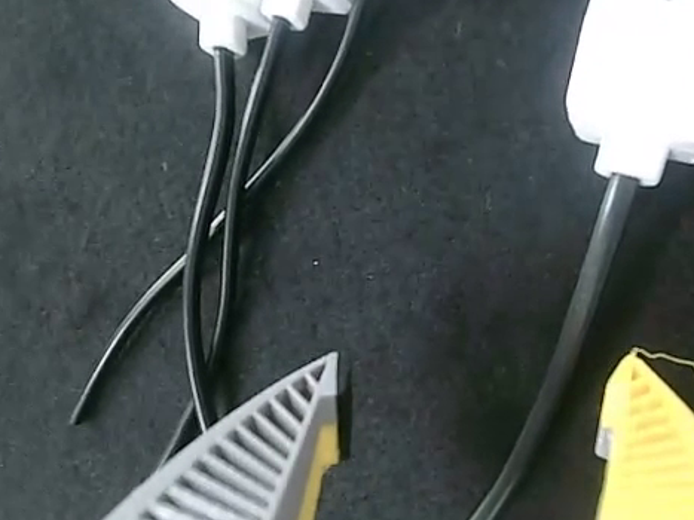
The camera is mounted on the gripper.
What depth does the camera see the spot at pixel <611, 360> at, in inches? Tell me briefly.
From the viewpoint of this photo, the spot at pixel <611, 360> is 5.2 in away.
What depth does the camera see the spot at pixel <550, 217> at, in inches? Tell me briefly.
From the viewpoint of this photo, the spot at pixel <550, 217> is 5.6 in away.
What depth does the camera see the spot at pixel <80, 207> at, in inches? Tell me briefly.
From the viewpoint of this photo, the spot at pixel <80, 207> is 7.6 in away.
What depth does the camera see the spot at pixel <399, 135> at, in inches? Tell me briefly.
From the viewpoint of this photo, the spot at pixel <399, 135> is 6.2 in away.
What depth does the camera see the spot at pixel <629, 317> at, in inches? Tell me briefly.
From the viewpoint of this photo, the spot at pixel <629, 317> is 5.2 in away.
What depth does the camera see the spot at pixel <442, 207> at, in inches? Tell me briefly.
From the viewpoint of this photo, the spot at pixel <442, 207> is 6.0 in away.
